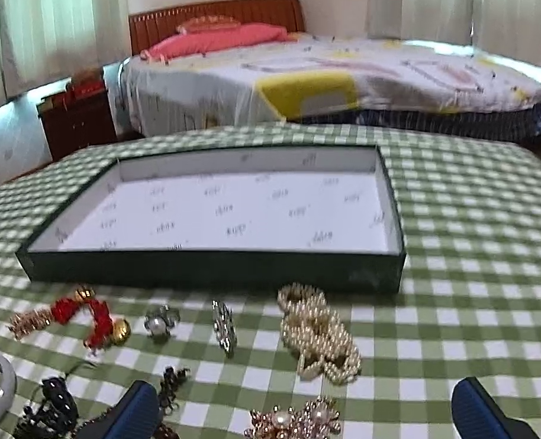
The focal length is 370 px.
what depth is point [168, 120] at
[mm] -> around 1232 mm
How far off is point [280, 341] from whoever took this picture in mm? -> around 210 mm
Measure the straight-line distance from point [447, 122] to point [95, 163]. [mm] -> around 846 mm
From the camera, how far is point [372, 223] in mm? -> around 312 mm
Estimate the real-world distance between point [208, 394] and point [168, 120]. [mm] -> around 1192 mm
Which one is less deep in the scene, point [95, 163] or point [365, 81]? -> point [95, 163]
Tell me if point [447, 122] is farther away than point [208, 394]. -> yes
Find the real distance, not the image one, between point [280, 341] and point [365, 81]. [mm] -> around 670 mm
